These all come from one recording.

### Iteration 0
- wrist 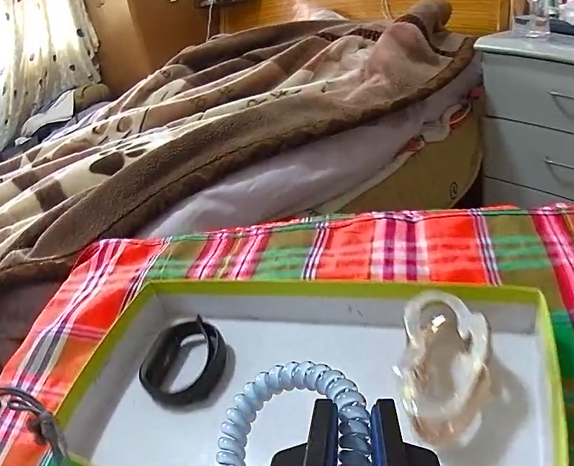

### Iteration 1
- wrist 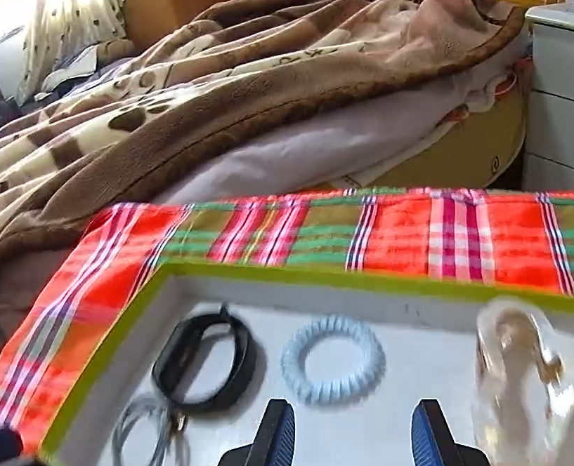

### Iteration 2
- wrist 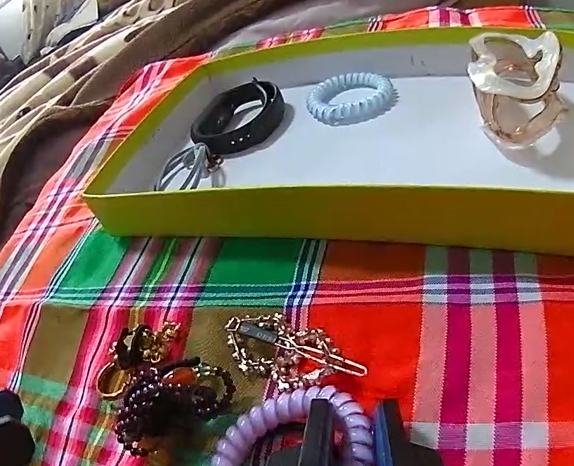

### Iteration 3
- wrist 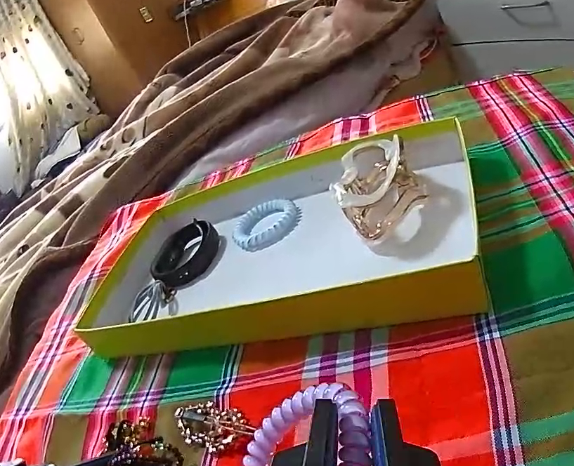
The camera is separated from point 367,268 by 24 cm.
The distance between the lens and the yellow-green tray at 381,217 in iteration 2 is 16 cm.
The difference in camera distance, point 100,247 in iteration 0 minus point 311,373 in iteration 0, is 31 cm.
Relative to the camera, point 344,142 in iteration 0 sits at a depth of 65 cm.
